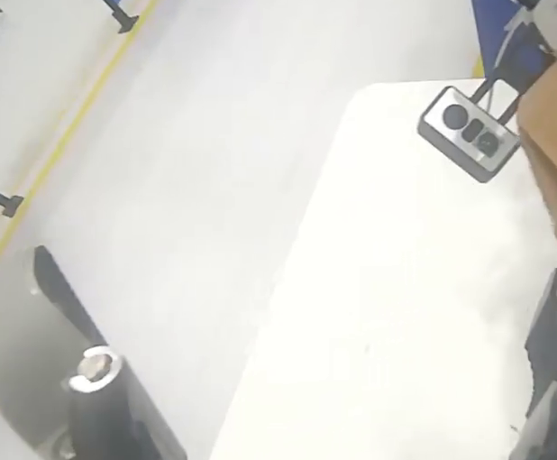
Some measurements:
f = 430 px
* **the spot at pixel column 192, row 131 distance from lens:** 227.9 centimetres
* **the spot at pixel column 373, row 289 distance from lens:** 61.8 centimetres
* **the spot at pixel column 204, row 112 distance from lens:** 230.2 centimetres
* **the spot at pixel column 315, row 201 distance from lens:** 75.1 centimetres
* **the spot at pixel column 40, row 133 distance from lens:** 292.8 centimetres
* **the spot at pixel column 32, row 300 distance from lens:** 9.3 centimetres
